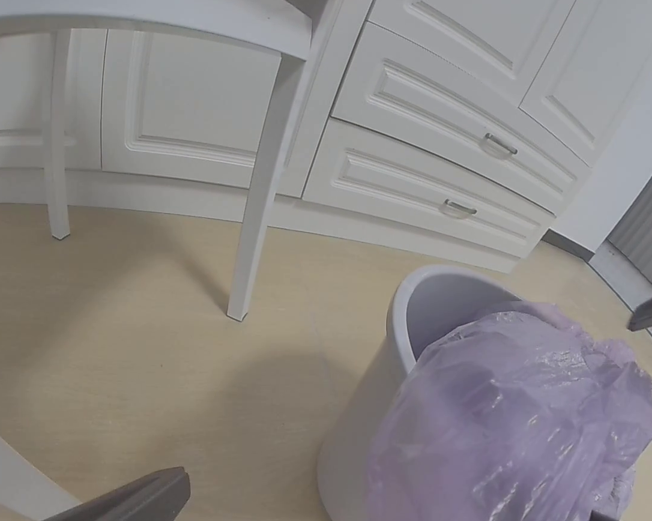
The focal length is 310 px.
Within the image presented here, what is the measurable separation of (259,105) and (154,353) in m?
0.443

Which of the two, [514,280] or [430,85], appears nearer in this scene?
[430,85]

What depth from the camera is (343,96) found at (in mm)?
554

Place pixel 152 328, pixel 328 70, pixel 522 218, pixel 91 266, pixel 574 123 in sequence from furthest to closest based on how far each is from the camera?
pixel 522 218, pixel 574 123, pixel 328 70, pixel 91 266, pixel 152 328

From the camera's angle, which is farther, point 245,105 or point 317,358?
point 245,105

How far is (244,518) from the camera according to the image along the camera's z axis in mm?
235

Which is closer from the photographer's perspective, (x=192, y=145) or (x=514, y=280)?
(x=192, y=145)

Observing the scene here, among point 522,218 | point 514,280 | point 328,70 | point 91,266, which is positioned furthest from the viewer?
point 514,280

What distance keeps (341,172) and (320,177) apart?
4.5 centimetres

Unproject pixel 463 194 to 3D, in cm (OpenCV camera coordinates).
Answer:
(33.9, -17.2, 74.6)

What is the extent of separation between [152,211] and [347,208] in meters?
0.421

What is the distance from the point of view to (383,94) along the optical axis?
563 mm

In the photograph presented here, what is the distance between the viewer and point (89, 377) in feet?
0.980

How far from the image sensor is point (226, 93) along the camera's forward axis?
0.508 meters

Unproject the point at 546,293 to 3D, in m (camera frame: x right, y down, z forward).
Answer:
(0.851, 0.095, 1.044)

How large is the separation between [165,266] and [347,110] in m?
0.429

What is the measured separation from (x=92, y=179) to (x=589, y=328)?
1.639 meters

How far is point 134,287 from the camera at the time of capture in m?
0.436

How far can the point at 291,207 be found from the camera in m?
0.686

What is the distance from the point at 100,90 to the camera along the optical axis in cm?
43.8

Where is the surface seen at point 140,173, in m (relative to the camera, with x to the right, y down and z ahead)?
(-0.352, -0.177, 0.547)

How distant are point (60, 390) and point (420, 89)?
742 mm

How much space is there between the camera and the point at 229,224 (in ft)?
2.175
